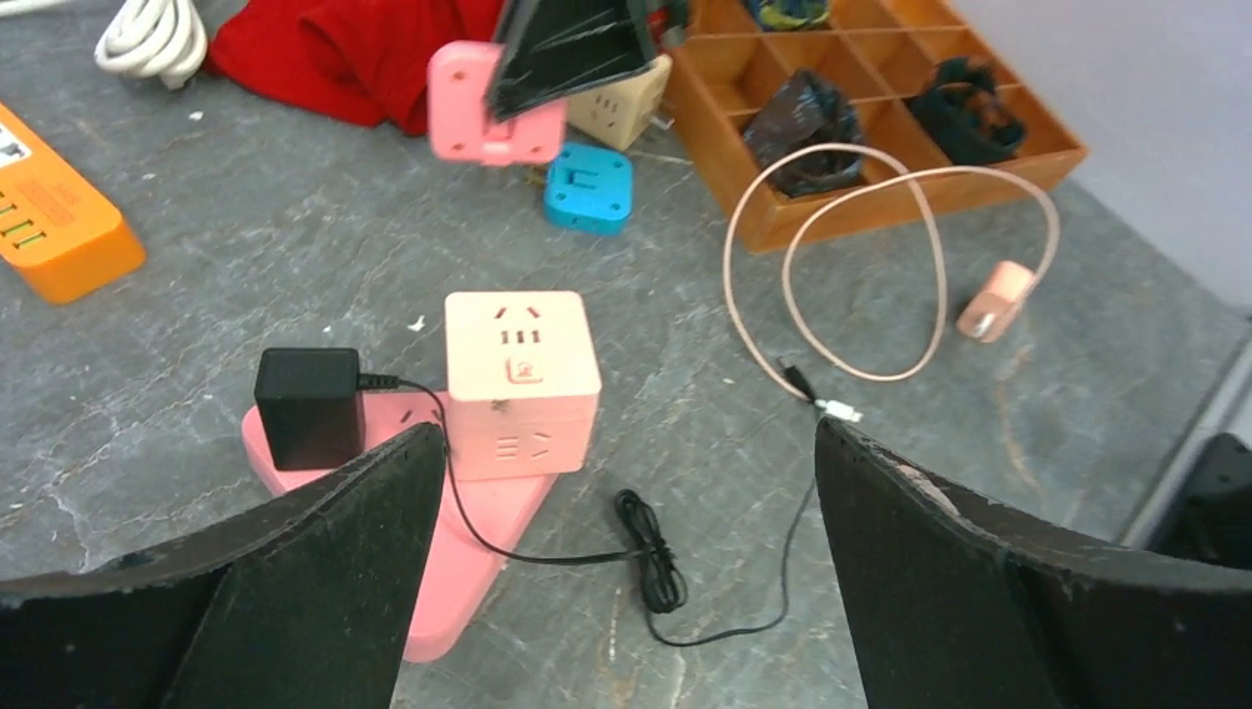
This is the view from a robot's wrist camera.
estimated width of the socket near (x=523, y=370) (centimeters): 6
